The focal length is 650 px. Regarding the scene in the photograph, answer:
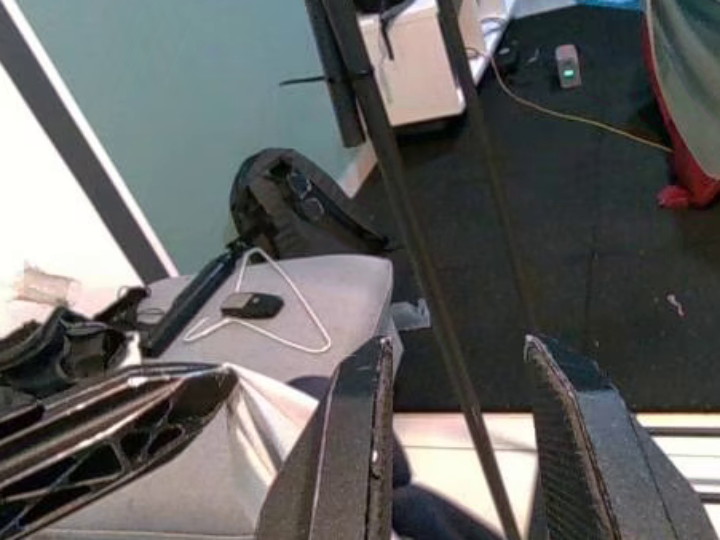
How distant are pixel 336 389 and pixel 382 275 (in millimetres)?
947

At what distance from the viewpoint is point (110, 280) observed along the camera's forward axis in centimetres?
121.9

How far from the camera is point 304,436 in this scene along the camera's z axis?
0.086m

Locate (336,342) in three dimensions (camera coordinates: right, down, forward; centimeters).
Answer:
(-3.3, 10.4, 93.9)

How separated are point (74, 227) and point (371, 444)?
1.198 m

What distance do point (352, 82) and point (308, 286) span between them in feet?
2.010

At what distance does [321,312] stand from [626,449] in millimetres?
934

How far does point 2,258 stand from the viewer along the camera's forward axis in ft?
3.453

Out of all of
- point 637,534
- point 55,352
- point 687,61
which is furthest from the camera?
point 55,352

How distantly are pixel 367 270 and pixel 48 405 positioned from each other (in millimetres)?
884

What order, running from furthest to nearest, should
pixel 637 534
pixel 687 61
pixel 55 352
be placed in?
pixel 55 352
pixel 687 61
pixel 637 534

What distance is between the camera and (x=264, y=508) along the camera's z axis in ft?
0.258

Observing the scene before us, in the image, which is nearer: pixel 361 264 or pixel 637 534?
pixel 637 534

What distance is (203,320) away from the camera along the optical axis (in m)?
1.055

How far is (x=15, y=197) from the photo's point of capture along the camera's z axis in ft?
3.525

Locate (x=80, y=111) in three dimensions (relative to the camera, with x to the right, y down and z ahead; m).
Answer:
(-0.491, -0.282, 1.180)

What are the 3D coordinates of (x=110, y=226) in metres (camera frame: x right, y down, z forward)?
(-0.457, -0.082, 1.230)

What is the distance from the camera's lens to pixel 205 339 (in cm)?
102.6

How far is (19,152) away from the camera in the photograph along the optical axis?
42.70 inches

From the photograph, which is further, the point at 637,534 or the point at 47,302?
the point at 47,302

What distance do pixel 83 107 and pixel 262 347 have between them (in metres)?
0.565

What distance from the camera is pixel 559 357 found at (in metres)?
0.103

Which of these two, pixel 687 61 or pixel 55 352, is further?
pixel 55 352
